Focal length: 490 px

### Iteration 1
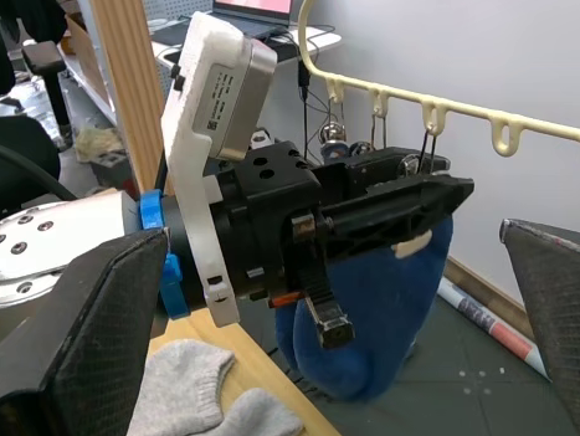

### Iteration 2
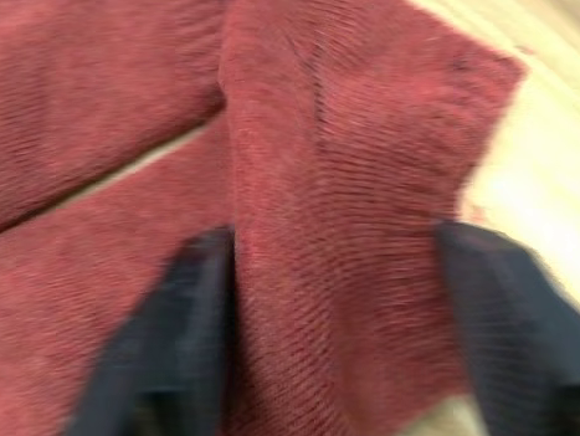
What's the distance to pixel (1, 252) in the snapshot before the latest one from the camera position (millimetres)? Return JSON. {"answer_mm": 176}
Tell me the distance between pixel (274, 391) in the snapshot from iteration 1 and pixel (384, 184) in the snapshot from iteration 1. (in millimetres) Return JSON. {"answer_mm": 243}
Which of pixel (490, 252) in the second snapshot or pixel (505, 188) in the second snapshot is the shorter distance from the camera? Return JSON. {"answer": "pixel (490, 252) in the second snapshot"}
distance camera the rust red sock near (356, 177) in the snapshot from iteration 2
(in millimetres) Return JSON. {"answer_mm": 96}
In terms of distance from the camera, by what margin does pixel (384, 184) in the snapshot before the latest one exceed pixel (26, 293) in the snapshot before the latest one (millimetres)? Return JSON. {"answer_mm": 40}
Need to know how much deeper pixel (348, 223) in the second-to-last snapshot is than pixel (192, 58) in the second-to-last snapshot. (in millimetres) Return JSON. {"answer_mm": 40}
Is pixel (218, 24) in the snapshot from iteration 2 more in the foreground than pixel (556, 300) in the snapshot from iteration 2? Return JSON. {"answer": false}
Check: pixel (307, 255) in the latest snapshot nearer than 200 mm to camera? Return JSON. {"answer": true}
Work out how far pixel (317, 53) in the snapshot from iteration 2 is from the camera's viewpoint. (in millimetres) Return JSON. {"answer_mm": 107}
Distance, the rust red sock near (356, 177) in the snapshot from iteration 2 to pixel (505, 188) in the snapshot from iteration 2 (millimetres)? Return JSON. {"answer_mm": 53}
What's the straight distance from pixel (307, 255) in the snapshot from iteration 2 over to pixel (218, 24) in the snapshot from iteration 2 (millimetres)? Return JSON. {"answer_mm": 72}
